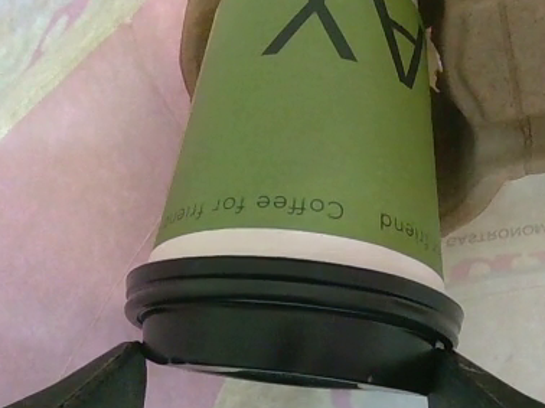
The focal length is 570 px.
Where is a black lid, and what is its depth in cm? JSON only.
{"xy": [281, 320], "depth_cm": 11.4}
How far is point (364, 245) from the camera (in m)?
0.12
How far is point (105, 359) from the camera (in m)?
0.13
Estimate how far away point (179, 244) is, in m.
0.13
